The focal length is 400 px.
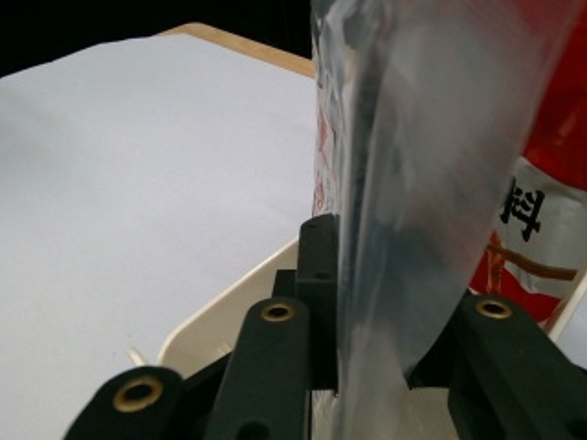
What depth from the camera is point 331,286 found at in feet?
0.262

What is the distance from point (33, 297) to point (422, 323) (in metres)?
0.308

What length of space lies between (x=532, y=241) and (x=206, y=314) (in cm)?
16.7

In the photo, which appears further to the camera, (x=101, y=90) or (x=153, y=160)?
(x=101, y=90)

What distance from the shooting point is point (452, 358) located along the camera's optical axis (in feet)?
0.240

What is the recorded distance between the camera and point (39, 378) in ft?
0.833

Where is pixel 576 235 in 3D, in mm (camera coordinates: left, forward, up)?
(-114, 151, -6)

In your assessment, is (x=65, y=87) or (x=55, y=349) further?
(x=65, y=87)

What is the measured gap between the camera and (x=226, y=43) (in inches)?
25.77

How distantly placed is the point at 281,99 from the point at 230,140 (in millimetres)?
97

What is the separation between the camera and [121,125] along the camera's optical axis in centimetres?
46.1

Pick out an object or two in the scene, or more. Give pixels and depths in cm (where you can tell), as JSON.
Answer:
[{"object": "tray", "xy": [230, 310], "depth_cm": 23.0}, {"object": "clear bag", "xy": [433, 138]}]

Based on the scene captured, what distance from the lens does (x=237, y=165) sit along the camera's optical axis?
39.4 cm

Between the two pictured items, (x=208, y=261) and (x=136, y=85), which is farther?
(x=136, y=85)

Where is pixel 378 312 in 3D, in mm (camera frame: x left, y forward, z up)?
(-15, 68, -16)

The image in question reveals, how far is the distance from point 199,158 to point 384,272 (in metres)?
0.367

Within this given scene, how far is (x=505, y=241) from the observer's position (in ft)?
0.614

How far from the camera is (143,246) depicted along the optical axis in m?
0.326
